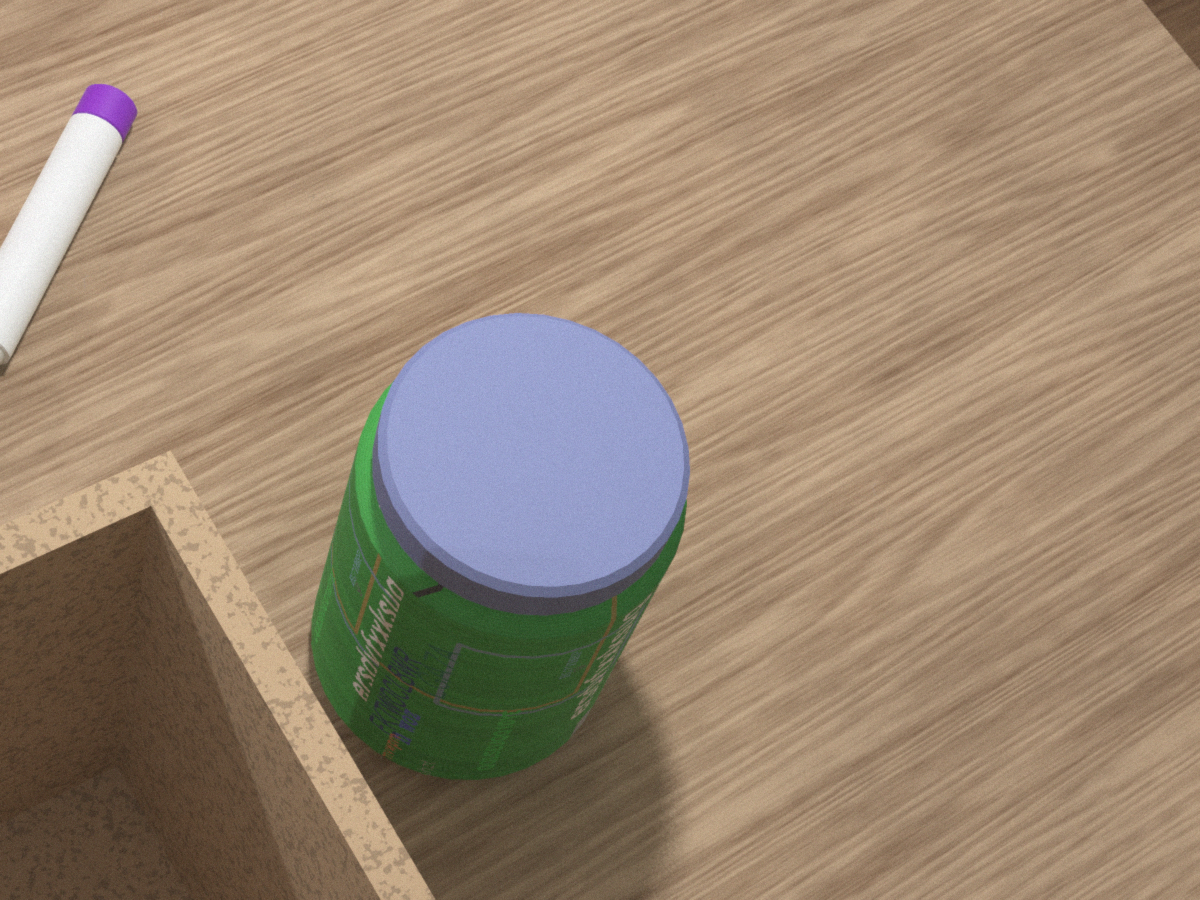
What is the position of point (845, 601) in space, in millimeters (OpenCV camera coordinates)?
(74, 45, 814)

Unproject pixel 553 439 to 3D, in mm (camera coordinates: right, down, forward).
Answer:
(-12, -3, 672)

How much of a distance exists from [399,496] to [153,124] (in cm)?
23.3

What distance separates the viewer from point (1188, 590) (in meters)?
0.840

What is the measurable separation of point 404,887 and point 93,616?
115mm

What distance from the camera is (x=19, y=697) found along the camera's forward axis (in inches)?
25.77

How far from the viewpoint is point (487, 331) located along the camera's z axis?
682 millimetres

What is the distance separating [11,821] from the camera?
73.0cm

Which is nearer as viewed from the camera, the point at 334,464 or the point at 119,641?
the point at 119,641

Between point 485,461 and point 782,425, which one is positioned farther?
point 782,425

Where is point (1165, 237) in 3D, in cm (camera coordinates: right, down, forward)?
(18.7, -7.0, 89.9)

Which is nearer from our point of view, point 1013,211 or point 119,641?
point 119,641

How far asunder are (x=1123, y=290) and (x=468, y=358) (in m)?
0.293

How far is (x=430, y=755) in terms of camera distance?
74.4 cm

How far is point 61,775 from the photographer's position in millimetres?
723

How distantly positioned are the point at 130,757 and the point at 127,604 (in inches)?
3.73

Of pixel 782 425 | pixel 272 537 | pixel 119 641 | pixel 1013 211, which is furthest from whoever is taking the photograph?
pixel 1013 211

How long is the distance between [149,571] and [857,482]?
0.280m

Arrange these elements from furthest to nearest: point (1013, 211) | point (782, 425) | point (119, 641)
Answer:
point (1013, 211)
point (782, 425)
point (119, 641)

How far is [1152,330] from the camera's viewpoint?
882mm

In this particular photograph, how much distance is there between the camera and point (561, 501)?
0.665 m

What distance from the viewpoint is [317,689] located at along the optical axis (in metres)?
0.768

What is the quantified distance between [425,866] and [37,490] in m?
0.156
